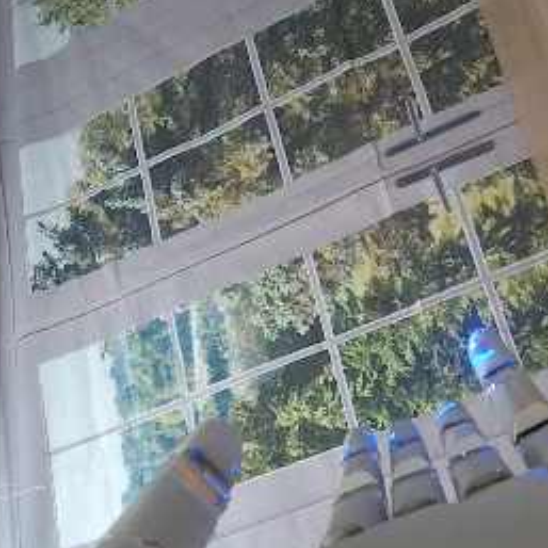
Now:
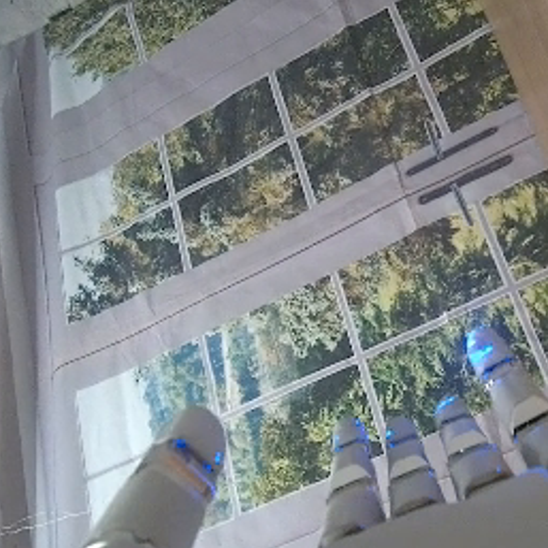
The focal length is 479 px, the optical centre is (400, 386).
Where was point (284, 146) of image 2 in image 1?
[260, 116]
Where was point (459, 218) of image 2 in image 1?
[437, 204]
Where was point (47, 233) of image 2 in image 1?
[10, 196]
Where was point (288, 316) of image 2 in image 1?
[260, 297]
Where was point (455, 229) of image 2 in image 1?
[432, 215]
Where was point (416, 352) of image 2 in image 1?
[388, 340]
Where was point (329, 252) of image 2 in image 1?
[303, 232]
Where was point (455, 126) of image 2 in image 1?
[437, 107]
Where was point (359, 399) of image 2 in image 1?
[328, 385]
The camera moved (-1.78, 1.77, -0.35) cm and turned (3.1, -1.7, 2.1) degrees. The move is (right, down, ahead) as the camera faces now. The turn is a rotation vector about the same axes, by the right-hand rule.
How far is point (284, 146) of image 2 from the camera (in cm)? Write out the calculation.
Same point in image 1: (260, 116)
Lens distortion: small, but non-square pixels can throw off triangulation
Depth by eye ≈ 67.9 cm
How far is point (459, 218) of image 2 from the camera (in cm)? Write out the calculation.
Same point in image 1: (437, 204)
Lens distortion: small, but non-square pixels can throw off triangulation
Depth by eye ≈ 59.2 cm
